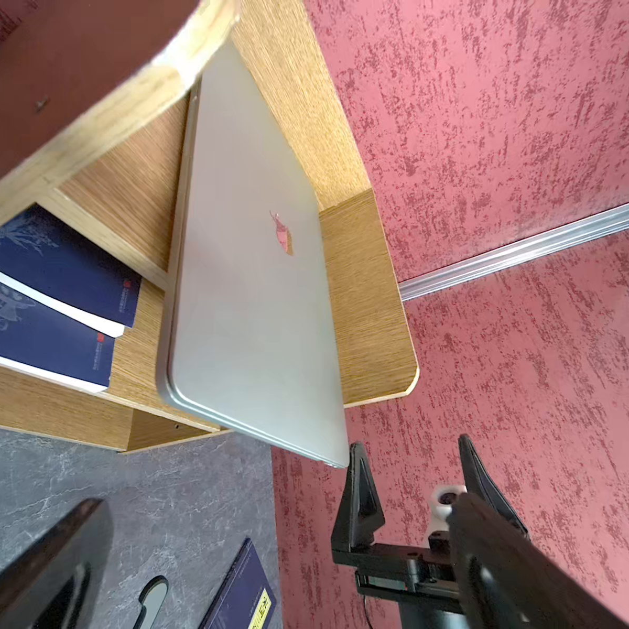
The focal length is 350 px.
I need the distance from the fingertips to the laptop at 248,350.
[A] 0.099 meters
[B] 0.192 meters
[A] 0.099 meters
